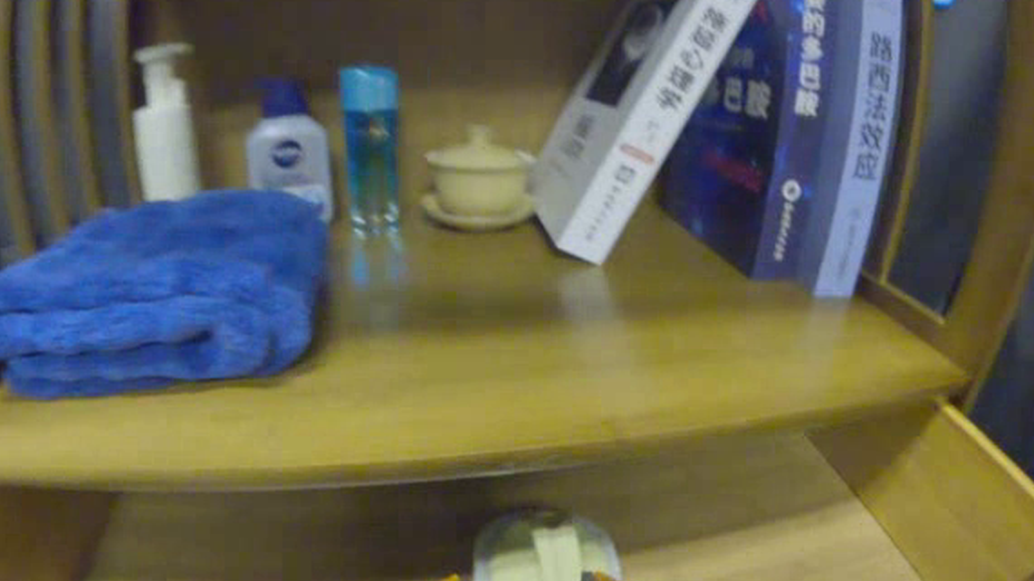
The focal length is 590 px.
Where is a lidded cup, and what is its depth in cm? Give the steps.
Location: (478, 176)
Opposite edges: (428, 178), (529, 178)
Span in the image = 529 − 428 = 101 px
Real span ≈ 7.4 cm
Depth = focal length × real span / span in the image = 590 × 7.4 / 101 = 43.2 cm
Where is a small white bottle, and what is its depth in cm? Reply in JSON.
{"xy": [290, 151], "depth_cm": 39.0}
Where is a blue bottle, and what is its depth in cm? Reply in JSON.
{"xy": [370, 145], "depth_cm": 38.9}
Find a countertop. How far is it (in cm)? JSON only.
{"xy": [478, 380], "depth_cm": 26.1}
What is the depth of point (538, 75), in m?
0.461
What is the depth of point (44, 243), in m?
0.263
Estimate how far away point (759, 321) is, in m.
0.323
